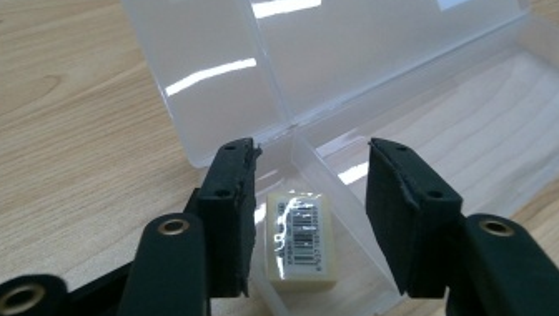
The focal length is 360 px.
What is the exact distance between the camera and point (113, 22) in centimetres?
20.7

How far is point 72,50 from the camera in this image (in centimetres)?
19.0

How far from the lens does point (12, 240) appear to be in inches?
5.11

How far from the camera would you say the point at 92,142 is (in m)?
0.157

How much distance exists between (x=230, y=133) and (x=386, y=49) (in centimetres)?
8.6

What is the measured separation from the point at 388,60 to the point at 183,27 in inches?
3.72

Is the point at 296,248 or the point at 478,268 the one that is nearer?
the point at 478,268

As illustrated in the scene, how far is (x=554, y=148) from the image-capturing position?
0.173 meters

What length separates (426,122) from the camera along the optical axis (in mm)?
177

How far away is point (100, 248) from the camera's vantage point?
0.429 feet

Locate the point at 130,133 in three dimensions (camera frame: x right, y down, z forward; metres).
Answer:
(-0.067, -0.011, 0.161)

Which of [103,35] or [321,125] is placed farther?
[103,35]

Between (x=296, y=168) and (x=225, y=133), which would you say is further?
(x=296, y=168)

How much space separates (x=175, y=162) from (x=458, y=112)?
14.1cm

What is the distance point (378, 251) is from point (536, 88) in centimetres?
14.3

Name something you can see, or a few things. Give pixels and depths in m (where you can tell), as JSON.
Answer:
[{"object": "eraser", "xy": [303, 237], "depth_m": 0.125}, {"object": "clear box", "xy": [456, 127]}]

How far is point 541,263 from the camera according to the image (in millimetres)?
59

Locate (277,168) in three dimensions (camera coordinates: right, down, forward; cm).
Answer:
(-0.1, 0.4, 15.4)
